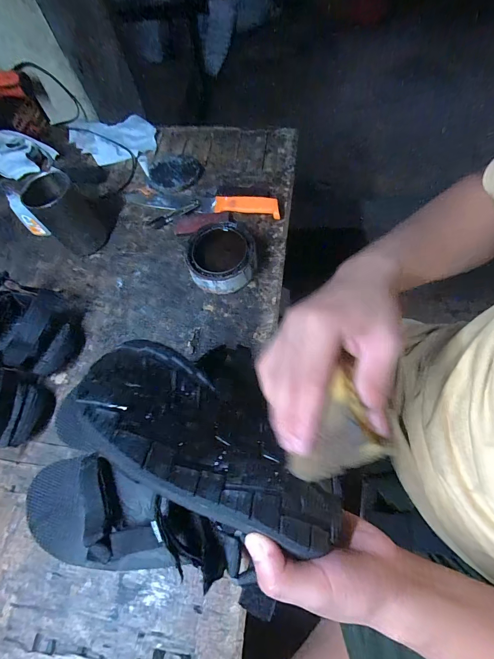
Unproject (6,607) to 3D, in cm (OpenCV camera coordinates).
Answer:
(-26.6, 30.8, 35.7)

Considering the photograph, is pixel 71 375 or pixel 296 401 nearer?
pixel 296 401

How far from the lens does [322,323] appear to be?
0.221 metres

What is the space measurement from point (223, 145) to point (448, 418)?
1.866 feet

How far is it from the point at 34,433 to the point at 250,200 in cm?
47.1

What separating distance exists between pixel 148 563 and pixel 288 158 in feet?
2.091

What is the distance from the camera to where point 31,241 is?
0.553m

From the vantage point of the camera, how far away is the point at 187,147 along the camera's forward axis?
60.4cm

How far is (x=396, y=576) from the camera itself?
0.788 ft

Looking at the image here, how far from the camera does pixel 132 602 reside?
35.1 centimetres

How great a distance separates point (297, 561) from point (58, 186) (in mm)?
557

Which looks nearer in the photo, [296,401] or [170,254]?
[296,401]

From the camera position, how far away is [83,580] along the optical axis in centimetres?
36.3

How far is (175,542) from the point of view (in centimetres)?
30.8

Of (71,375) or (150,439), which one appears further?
(71,375)

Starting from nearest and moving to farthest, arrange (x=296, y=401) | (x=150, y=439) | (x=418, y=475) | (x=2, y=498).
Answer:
1. (x=296, y=401)
2. (x=150, y=439)
3. (x=418, y=475)
4. (x=2, y=498)

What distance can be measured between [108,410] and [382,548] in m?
0.241

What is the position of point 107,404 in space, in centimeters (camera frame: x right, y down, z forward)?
(-11.0, 5.9, 25.5)

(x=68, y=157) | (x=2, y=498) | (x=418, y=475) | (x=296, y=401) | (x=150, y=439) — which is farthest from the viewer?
(x=68, y=157)

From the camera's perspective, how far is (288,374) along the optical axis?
22.9 centimetres

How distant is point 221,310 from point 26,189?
0.324m

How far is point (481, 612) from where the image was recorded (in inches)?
9.34

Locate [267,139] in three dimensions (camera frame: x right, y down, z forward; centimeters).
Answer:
(3.9, -35.5, 60.2)
